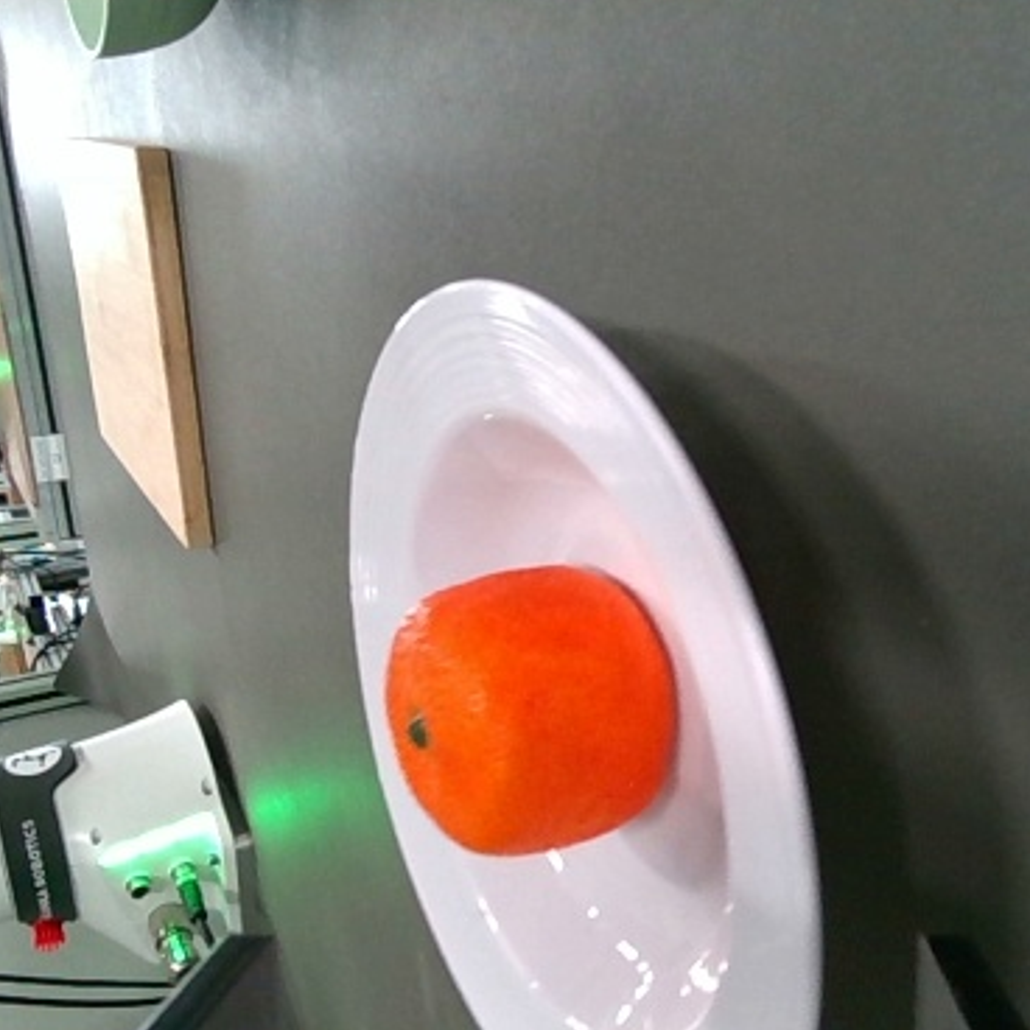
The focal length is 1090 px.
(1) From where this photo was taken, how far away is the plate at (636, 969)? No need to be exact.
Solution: 27 cm from the camera.
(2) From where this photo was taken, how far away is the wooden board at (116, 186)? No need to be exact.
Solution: 66 cm from the camera.
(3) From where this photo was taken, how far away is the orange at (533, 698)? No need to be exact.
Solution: 23 cm from the camera.
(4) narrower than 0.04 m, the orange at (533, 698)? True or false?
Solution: False
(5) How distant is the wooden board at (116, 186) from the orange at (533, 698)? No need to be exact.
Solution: Estimated: 59 cm.
